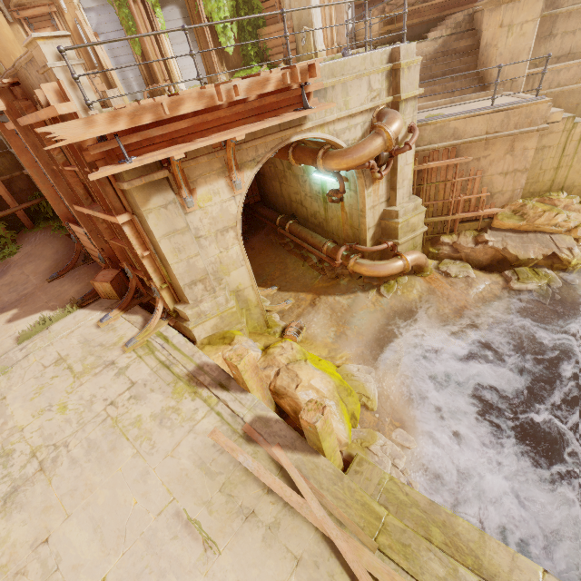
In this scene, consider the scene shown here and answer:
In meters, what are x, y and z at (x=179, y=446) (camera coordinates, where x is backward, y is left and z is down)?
(-5.24, 2.01, 2.81)

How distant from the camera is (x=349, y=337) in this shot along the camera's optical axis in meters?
8.73

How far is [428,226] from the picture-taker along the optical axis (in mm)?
10484

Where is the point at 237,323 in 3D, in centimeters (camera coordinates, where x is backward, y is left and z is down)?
(-765, 140, 87)

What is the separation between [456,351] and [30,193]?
1526cm

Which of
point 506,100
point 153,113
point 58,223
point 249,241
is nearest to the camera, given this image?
point 153,113

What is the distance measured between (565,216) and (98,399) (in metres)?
14.0

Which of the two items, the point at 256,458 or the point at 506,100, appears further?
the point at 506,100

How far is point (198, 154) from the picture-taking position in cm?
590

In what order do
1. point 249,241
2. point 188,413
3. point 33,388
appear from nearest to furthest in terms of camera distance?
point 188,413, point 33,388, point 249,241

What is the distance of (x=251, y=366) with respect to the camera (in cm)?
562

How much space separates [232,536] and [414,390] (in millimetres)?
5237

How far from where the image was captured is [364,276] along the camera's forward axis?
34.3 ft

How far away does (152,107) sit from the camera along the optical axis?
459cm

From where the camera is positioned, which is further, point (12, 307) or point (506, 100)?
point (506, 100)

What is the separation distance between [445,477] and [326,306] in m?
5.53

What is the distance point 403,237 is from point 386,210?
43.1 inches

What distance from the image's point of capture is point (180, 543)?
428 centimetres

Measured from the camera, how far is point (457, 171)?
9.12 m

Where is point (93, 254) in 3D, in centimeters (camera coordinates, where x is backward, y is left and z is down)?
(-891, 603, -110)

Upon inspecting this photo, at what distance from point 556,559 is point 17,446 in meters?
9.87

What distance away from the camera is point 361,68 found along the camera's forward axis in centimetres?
693

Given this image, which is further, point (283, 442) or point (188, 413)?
point (188, 413)
